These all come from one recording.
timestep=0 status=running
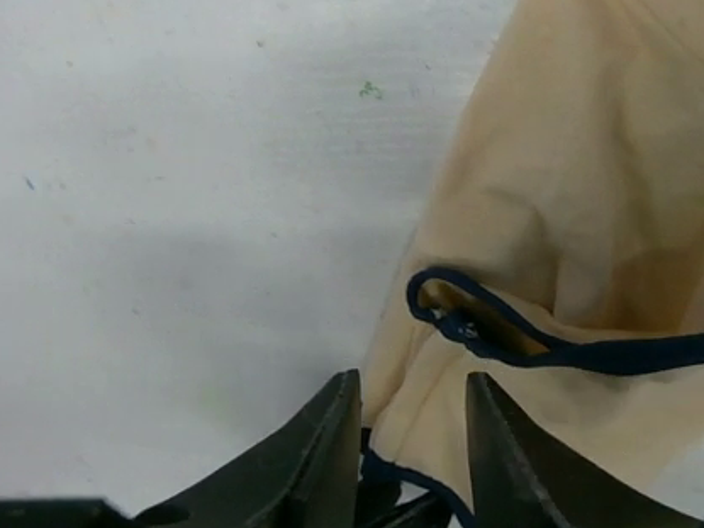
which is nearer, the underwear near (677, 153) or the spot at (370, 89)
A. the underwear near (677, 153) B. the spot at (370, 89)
A
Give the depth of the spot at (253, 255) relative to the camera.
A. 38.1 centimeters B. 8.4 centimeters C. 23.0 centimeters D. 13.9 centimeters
C
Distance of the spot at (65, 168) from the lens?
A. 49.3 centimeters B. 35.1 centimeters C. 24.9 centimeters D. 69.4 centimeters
C
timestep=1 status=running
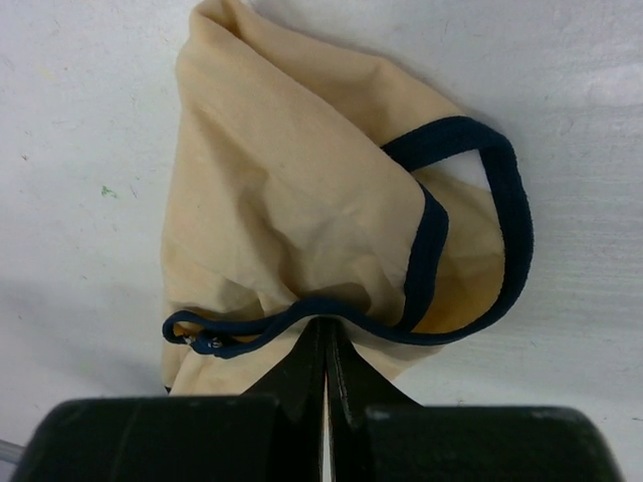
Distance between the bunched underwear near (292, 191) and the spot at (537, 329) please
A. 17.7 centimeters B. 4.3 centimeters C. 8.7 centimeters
C
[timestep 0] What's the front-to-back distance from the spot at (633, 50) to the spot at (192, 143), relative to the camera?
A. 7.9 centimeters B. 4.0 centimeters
A
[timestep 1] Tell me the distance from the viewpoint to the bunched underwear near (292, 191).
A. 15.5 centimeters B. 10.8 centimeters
B
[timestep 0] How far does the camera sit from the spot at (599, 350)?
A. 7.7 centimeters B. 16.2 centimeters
B
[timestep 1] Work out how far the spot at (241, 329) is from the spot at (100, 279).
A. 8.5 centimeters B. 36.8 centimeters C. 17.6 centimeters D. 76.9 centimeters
A
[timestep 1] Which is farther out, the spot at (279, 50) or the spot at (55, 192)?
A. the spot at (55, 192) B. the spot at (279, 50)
A
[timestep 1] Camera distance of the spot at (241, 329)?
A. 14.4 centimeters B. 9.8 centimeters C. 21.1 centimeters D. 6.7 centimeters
A
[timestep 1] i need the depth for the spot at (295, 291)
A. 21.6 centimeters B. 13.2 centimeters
B
